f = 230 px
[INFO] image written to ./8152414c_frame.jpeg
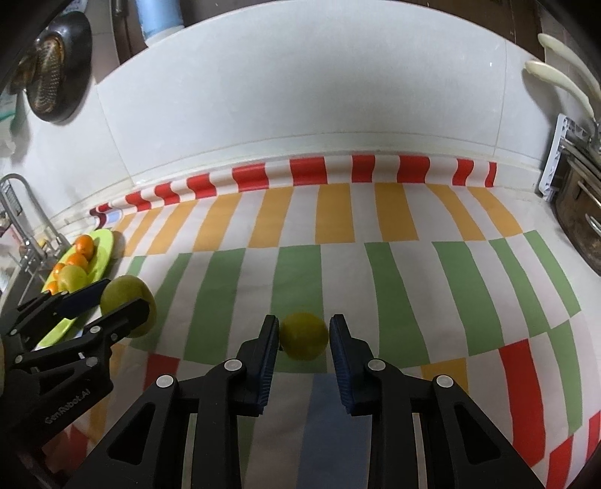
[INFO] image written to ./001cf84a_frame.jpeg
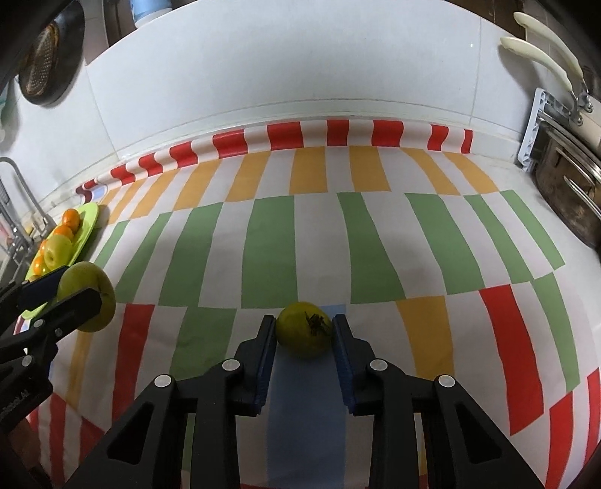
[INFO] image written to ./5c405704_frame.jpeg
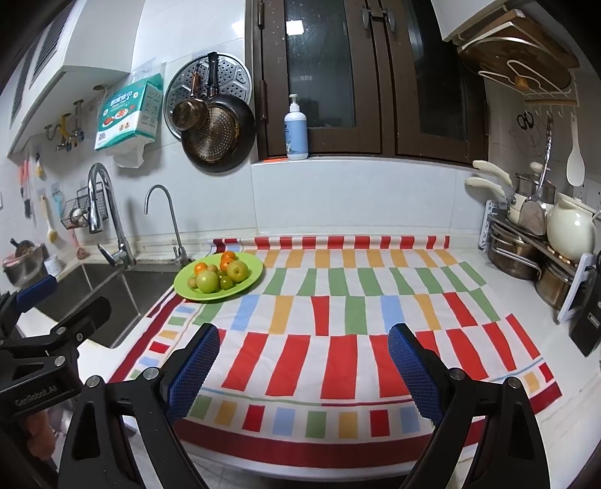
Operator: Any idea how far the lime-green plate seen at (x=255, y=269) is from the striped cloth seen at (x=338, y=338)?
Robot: Around 26.9 centimetres
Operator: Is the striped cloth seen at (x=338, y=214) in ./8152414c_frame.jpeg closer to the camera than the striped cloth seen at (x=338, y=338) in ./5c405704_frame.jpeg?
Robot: Yes
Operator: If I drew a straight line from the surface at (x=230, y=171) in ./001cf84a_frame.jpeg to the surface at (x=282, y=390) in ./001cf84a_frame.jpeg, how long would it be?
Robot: Around 24.8 centimetres
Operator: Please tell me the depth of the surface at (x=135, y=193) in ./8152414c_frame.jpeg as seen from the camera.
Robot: Around 29.4 centimetres
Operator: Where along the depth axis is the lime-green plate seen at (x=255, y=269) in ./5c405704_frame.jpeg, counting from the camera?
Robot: Around 53.4 centimetres
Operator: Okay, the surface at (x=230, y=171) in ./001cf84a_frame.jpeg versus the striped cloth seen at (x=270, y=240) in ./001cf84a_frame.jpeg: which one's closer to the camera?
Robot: The striped cloth seen at (x=270, y=240) in ./001cf84a_frame.jpeg
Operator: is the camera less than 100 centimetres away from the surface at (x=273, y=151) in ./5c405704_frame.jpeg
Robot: Yes
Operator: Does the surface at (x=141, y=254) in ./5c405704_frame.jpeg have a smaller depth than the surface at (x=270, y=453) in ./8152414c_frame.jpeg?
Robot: No
